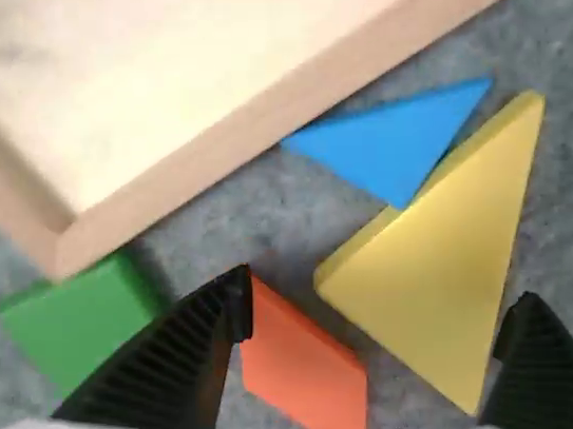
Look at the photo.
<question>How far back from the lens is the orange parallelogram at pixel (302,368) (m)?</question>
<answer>0.144 meters.</answer>
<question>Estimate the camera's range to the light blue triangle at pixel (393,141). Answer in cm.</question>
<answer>11.5 centimeters.</answer>
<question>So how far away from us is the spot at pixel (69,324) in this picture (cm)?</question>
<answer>12.9 centimeters.</answer>
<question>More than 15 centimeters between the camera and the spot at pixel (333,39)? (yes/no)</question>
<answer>No.</answer>
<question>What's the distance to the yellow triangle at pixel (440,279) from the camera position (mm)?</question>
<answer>135 millimeters.</answer>
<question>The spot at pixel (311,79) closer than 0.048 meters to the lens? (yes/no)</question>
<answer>No.</answer>
